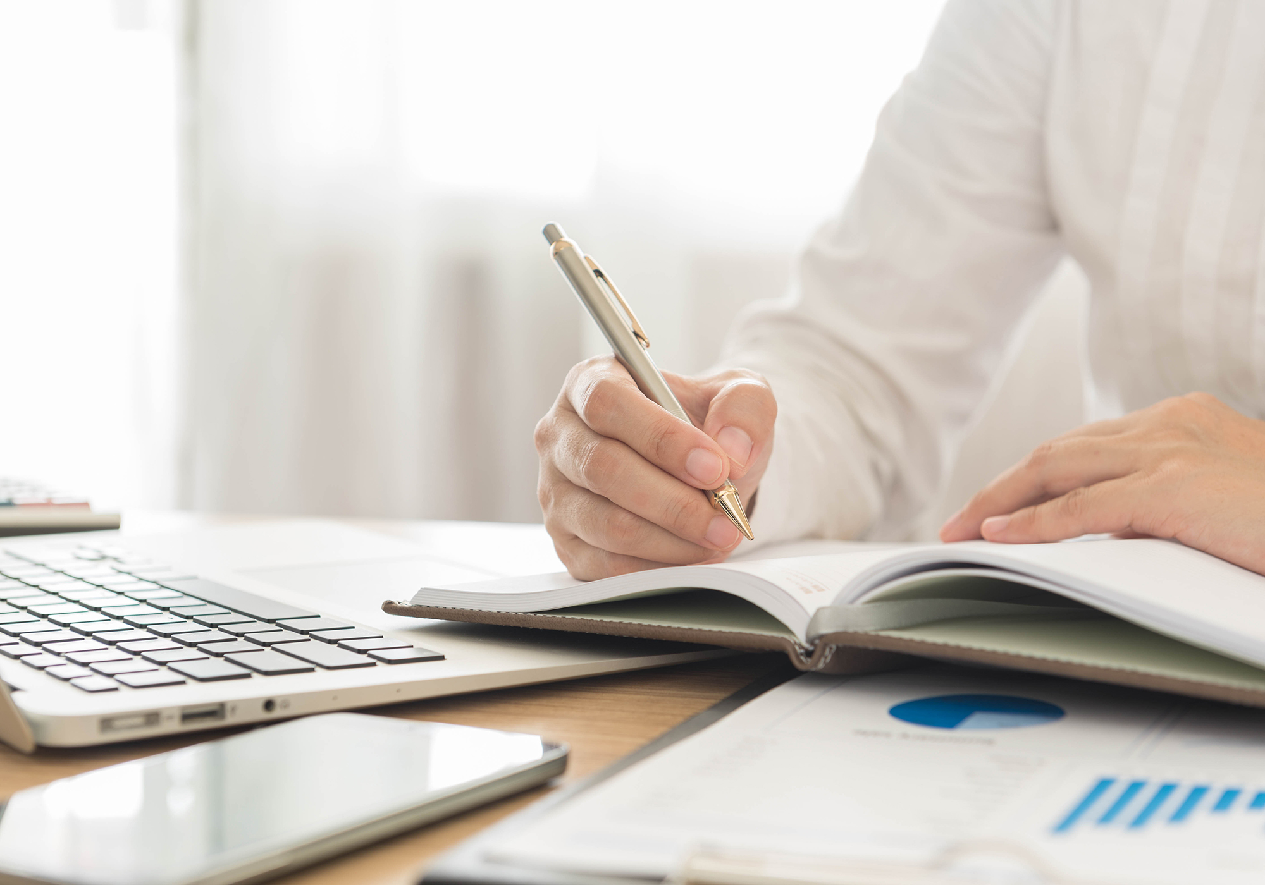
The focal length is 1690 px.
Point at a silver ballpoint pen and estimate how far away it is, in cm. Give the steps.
Pixel: (630, 345)
Edge pixels: (551, 224), (754, 537)
Apparent size = √((754 - 551)² + (537 - 224)²) = 373 px
Real size ≈ 12.4 cm
Depth = focal length · real size / apparent size = 1690 · 12.4 / 373 = 56.2 cm
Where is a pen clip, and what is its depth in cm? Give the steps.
Pixel: (620, 299)
Edge pixels: (588, 255), (649, 347)
Apparent size = √((649 - 588)² + (347 - 255)²) = 110 px
Real size ≈ 3.7 cm
Depth = focal length · real size / apparent size = 1690 · 3.7 / 110 = 56.8 cm
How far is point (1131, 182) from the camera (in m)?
0.712
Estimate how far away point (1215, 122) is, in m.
0.683
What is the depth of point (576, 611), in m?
0.489
